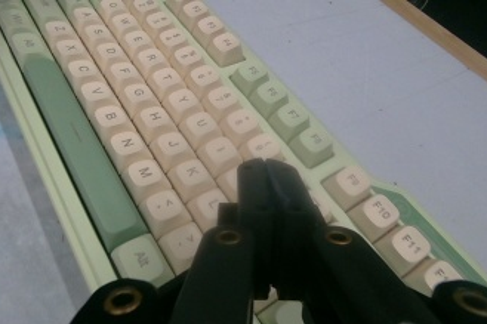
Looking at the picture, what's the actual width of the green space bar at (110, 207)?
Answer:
1.7 cm
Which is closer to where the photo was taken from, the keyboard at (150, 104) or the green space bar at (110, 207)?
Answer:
The green space bar
